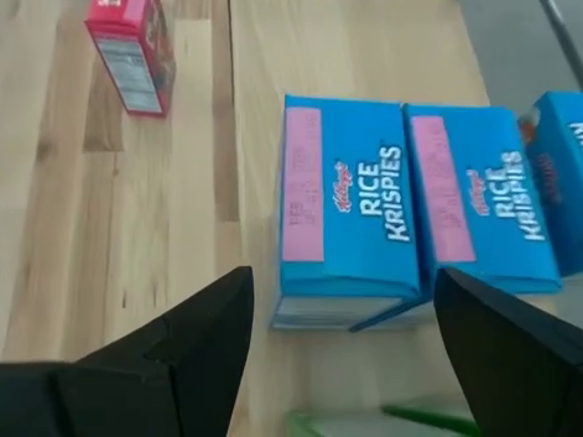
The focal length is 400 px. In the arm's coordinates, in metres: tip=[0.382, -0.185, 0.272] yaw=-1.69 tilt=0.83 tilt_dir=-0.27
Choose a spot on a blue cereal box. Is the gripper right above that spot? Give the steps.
Blue cereal box: at (347, 222)
Where the gripper would land: (341, 293)
Gap right in the picture ≈ 0.001 m
Gap up in the picture ≈ 0.021 m
Picture right, in the arm's axes = (cos(yaw), sin(yaw)) = (cos(-1.69), sin(-1.69)) = (-0.119, -0.993)
Picture up, in the arm's axes = (-sin(yaw), cos(yaw)) = (0.993, -0.119)
Move = gap right × picture right + gap up × picture up = 0.001 × (-0.119, -0.993) + 0.021 × (0.993, -0.119) = (0.021, -0.003) m
New position = tip + move = (0.382, -0.185) + (0.021, -0.003) = (0.403, -0.188) m
Distance to move = √(0.021² + (-0.003)²) = 0.021 m
Lined up (within 0.02 m)? 0.021 ≥ 0.02, so no
